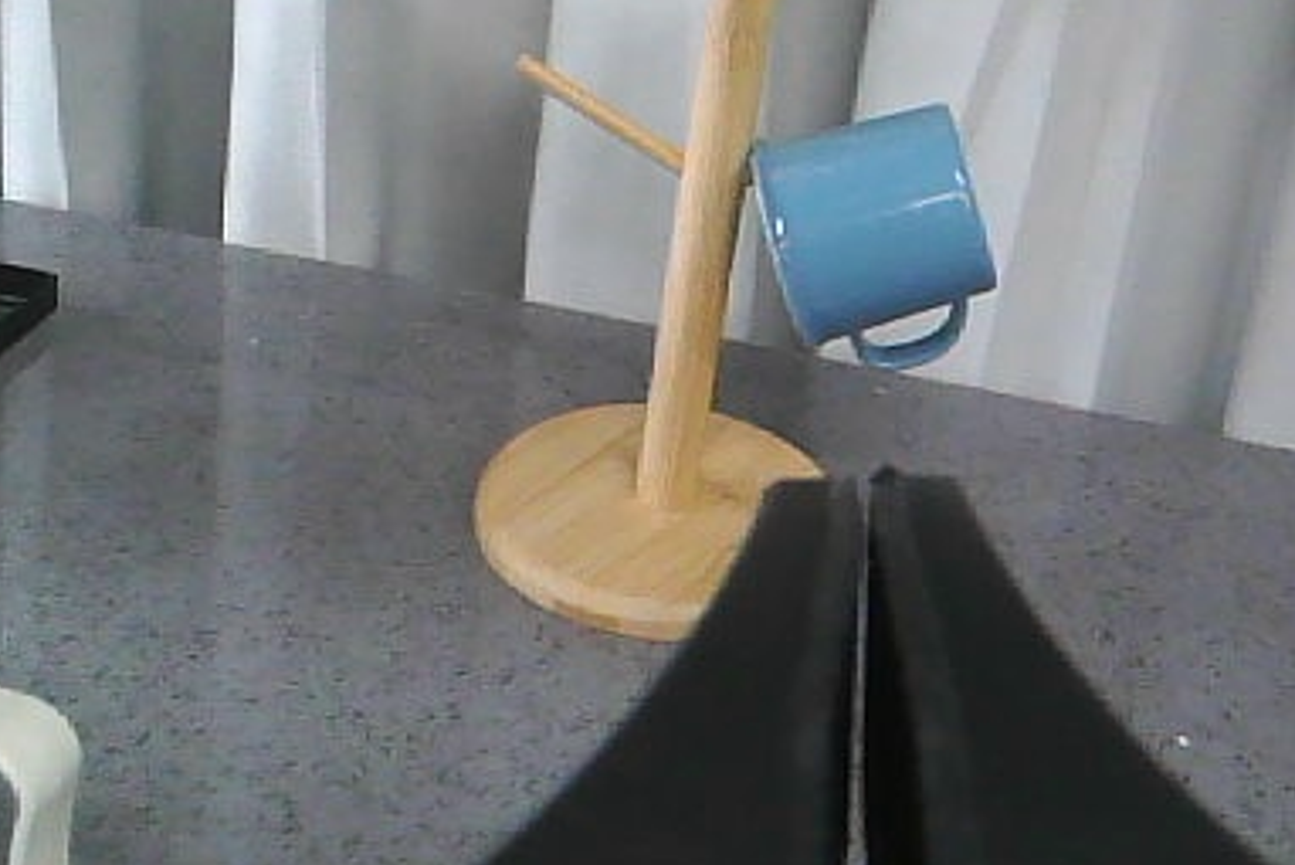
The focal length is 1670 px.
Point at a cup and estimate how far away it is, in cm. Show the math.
Pixel: (872, 218)
Opposite edges: (778, 271), (978, 216)
Size in pixels = √((978 - 778)² + (271 - 216)²) = 207 px
Real size ≈ 6.7 cm
Distance from the camera = focal length × real size / size in pixels = 1670 × 6.7 / 207 = 54.1 cm
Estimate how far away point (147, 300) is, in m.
0.683
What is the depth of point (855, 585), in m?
0.095
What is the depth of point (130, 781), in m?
0.450
